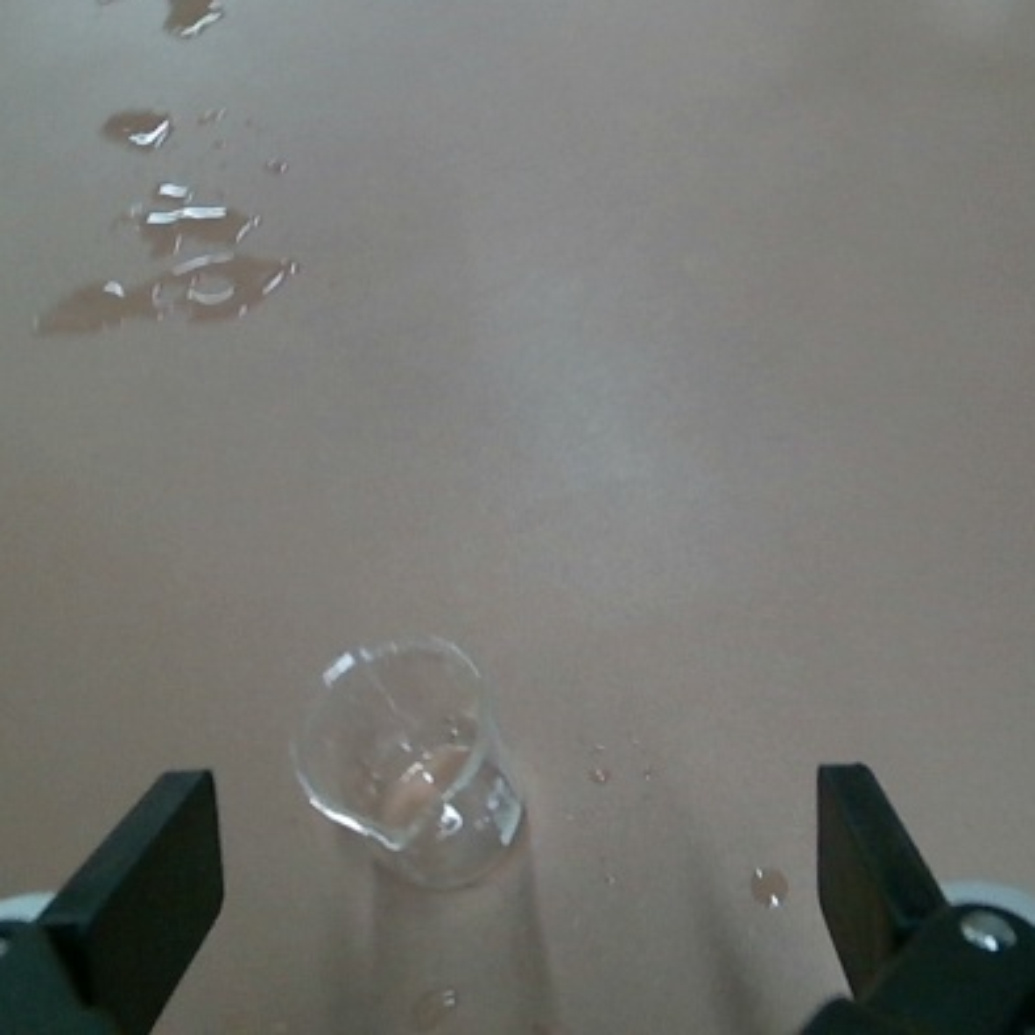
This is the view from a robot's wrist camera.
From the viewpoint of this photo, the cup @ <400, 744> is 32 cm away.
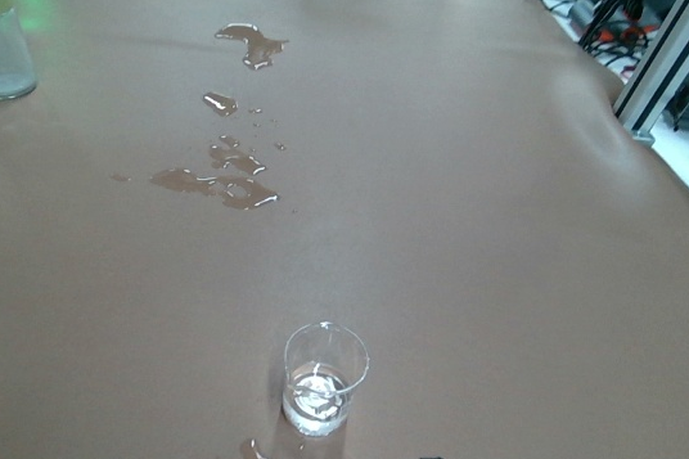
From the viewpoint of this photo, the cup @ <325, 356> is 37 cm away.
